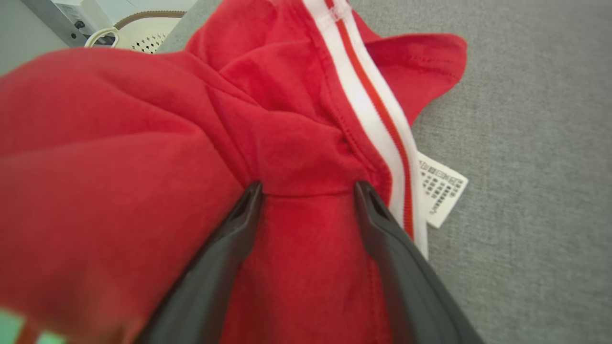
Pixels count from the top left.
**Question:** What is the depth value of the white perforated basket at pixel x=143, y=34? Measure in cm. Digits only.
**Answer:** 48.0

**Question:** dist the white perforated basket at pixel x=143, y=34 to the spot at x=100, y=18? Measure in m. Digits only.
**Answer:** 0.081

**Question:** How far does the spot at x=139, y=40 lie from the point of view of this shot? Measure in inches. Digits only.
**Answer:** 19.3

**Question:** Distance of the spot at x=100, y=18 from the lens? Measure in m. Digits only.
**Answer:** 0.445

